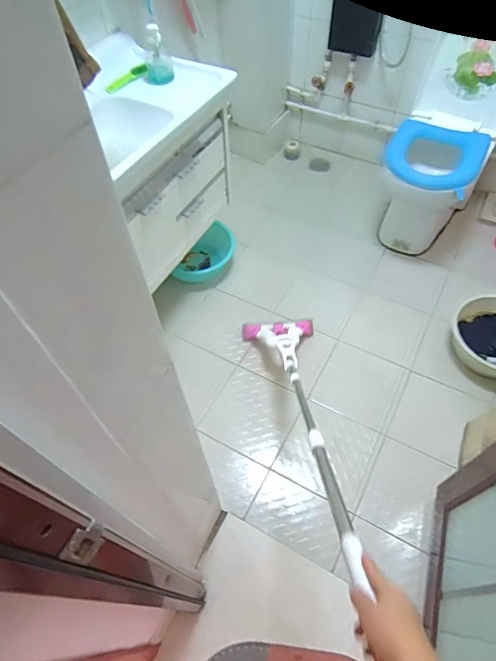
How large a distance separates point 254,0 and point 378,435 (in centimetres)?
179.7

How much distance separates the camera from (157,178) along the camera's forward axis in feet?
3.830

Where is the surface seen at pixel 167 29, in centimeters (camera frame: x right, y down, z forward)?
(-29.4, -109.7, 153.6)

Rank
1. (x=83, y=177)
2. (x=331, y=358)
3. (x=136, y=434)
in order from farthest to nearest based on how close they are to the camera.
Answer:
(x=331, y=358)
(x=136, y=434)
(x=83, y=177)

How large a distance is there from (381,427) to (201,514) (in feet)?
2.302

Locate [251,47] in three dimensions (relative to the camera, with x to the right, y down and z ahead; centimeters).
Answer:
(1.4, -126.4, 188.5)

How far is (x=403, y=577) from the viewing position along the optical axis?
1.164 metres

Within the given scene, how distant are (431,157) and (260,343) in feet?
3.199

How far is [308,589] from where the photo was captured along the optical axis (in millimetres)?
1113

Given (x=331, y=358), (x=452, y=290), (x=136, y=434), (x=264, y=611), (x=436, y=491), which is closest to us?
(x=136, y=434)

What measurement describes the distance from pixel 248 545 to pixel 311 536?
0.633ft

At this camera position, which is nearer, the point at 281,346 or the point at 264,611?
the point at 264,611

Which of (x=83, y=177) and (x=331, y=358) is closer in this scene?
(x=83, y=177)

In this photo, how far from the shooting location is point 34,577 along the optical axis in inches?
13.49

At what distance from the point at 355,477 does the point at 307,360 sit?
43.4 cm

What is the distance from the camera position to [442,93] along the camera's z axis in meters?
1.628

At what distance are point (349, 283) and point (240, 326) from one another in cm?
50.3

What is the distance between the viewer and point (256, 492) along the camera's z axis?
131.7 cm

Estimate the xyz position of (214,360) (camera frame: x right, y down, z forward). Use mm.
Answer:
(-128, 112, 1600)

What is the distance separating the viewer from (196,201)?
55.95 inches

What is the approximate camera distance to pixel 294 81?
2.035 meters

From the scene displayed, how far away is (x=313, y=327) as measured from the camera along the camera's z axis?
1.630 metres

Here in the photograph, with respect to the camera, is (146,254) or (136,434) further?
(146,254)
